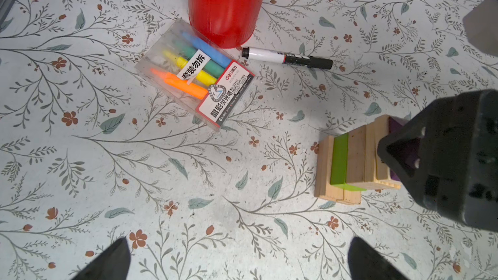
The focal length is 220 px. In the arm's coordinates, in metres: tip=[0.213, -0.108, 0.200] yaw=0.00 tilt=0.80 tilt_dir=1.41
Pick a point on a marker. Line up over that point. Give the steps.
Marker: pixel (261, 54)
Where the gripper would land: (211, 220)
Error right in the picture ~ 0.068 m
Error up in the picture ~ 0.218 m
Picture right, in the arm's axes = (cos(yaw), sin(yaw)) = (cos(0.00), sin(0.00)) = (1.000, 0.000)
Picture up, in the arm's axes = (-sin(yaw), cos(yaw)) = (0.000, 1.000)
Move = error right * picture right + error up * picture up = 0.068 * (1.000, 0.000) + 0.218 * (0.000, 1.000) = (0.068, 0.218) m
Target = tip + move = (0.213, -0.108) + (0.068, 0.218) = (0.281, 0.110) m
Length of the move = sqrt(0.068**2 + 0.218**2) = 0.228 m
Already lined up (within 0.02 m)? 0.228 >= 0.02, so no
